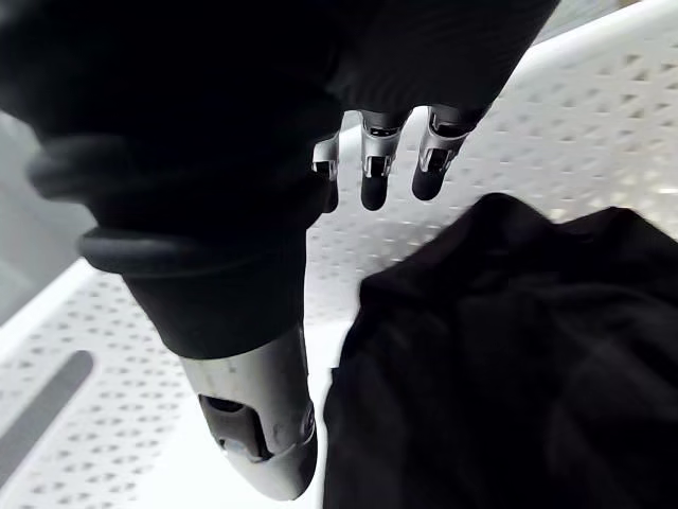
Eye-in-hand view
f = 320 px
Depth of the surface at (83, 292) from the viewer?
=> 7.9 inches
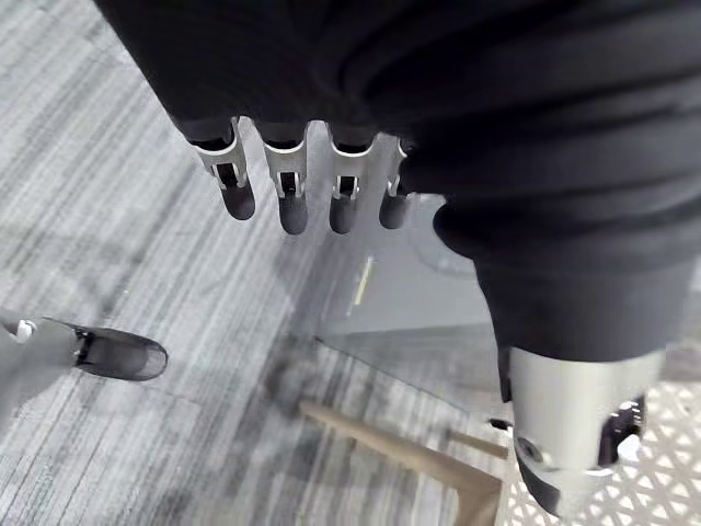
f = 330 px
Depth of the surface at (497, 289) from the viewer?
=> 2.7 inches
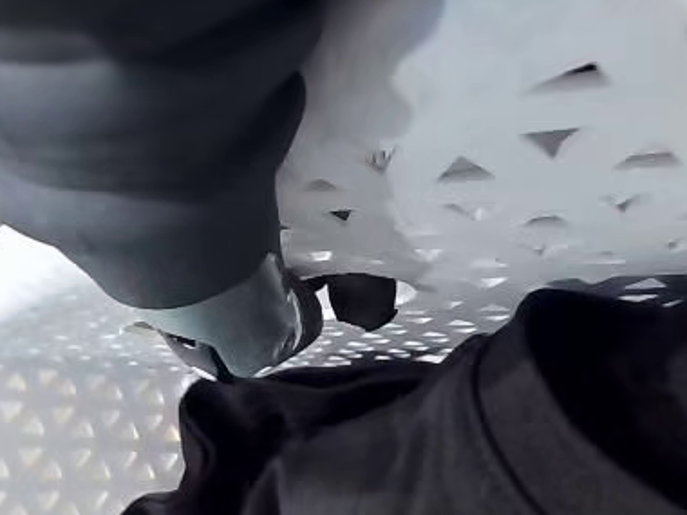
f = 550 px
Depth of the surface at (31, 76) from the viewer?
=> 2.0 inches
